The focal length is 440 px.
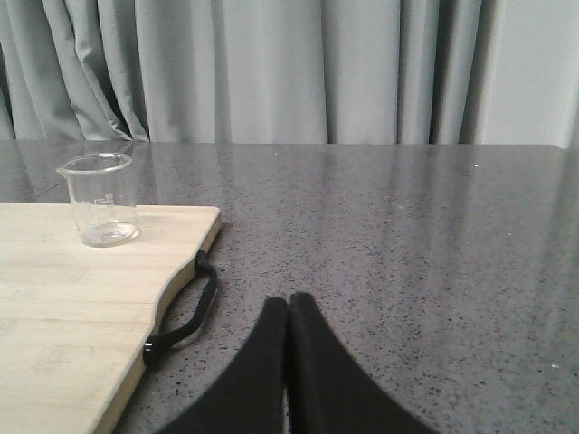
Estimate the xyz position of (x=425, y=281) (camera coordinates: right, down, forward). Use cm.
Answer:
(9.7, 5.4, 32.3)

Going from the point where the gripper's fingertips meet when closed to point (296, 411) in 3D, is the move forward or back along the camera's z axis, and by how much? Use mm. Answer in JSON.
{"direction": "back", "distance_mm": 36}

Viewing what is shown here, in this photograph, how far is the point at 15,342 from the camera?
0.24 meters

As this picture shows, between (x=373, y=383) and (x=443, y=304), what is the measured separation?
0.788 feet

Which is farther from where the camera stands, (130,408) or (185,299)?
(185,299)

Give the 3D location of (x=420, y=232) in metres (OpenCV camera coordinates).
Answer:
(0.115, 0.023, 0.400)

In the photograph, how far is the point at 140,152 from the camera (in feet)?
2.19

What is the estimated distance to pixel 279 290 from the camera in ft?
1.03

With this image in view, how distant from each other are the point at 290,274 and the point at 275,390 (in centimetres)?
26.2

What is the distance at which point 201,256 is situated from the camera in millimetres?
330

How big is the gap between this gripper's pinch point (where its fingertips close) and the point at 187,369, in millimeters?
147

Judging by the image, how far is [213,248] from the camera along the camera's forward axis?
0.37 m

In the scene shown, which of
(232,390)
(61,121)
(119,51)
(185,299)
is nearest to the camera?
(232,390)

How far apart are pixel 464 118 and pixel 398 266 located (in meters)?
0.46

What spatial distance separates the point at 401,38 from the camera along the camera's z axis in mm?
666

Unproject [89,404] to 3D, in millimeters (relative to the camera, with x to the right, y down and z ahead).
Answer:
(-89, 87, 196)

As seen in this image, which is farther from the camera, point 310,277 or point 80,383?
point 310,277

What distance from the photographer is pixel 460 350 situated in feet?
0.83

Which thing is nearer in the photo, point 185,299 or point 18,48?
point 185,299

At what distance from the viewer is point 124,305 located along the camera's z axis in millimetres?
265

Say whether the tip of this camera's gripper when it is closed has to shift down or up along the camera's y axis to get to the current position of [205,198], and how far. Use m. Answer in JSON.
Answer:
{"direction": "up", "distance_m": 0.042}

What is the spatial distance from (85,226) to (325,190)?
10.55 inches

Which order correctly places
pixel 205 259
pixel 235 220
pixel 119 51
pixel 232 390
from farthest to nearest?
1. pixel 119 51
2. pixel 235 220
3. pixel 205 259
4. pixel 232 390

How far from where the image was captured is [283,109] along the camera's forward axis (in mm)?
706

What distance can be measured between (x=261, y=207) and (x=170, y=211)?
9.8 cm

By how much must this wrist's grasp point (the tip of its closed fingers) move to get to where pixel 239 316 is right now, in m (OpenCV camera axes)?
(-0.035, 0.039, 0.168)

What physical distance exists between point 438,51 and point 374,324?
54.6cm
